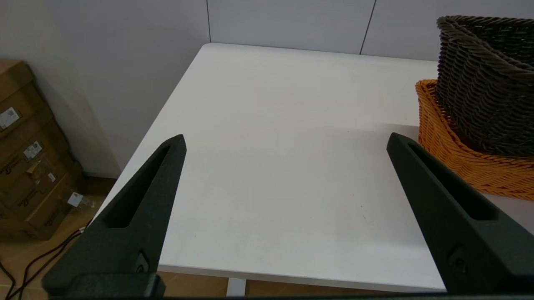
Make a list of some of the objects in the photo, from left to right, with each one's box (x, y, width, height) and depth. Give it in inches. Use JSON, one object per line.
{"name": "brown cardboard box", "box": [0, 82, 45, 56], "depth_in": 30.3}
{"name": "brown cardboard box", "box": [0, 120, 68, 71], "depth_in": 35.6}
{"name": "brown cardboard box", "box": [0, 107, 53, 55], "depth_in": 30.6}
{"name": "brown cardboard box", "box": [0, 152, 75, 68], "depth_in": 34.2}
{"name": "brown cardboard box", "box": [0, 163, 83, 77], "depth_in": 36.7}
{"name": "orange wicker basket", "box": [416, 80, 118, 121], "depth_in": 12.7}
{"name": "dark brown wicker basket", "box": [436, 16, 98, 140], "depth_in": 11.4}

